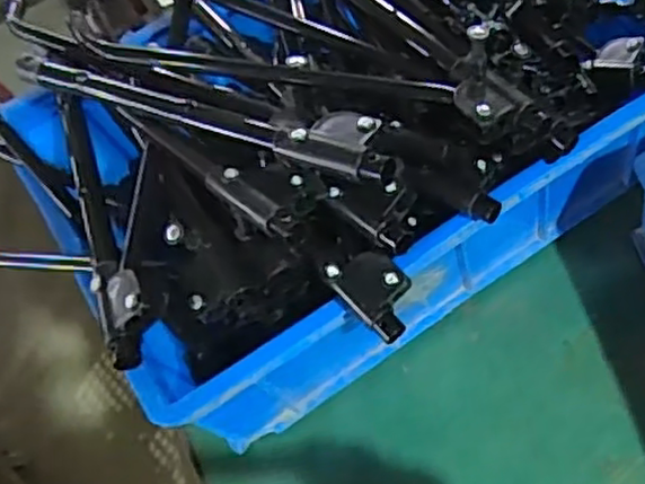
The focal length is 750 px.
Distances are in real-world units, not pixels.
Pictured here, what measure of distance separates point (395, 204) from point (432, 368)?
0.752 feet

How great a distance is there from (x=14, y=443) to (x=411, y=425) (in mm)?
1202

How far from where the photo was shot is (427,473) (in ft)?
2.124

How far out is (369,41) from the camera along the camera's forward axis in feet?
2.035

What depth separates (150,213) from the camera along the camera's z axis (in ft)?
1.978

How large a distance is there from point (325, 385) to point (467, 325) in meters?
0.142

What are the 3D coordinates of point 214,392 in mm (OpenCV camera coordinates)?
(-71, 110, 580)

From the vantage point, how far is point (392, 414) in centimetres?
68.4

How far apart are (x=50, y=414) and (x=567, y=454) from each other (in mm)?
1260

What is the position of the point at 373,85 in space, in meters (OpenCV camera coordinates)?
(0.042, -0.116, 0.569)

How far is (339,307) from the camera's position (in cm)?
57.5

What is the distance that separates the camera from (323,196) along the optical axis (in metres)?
0.537

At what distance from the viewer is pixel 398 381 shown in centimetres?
69.8

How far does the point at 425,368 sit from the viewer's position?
27.43 inches

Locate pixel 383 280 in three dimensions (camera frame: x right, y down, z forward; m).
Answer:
(0.047, 0.028, 0.545)

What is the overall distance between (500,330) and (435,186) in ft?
0.603

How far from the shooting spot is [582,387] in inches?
25.31

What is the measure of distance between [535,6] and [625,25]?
119 mm
